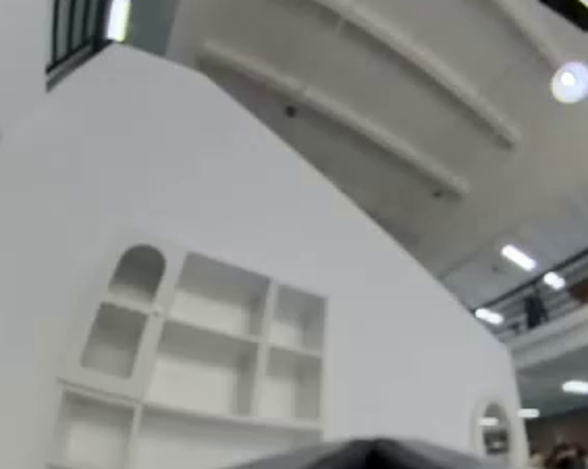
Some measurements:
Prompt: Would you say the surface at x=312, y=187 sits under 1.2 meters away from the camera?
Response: No.

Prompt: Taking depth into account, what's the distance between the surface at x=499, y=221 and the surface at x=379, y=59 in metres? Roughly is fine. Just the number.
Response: 3.8

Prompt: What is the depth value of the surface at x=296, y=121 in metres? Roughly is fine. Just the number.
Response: 5.5

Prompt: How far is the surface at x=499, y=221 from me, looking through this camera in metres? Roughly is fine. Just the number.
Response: 5.3

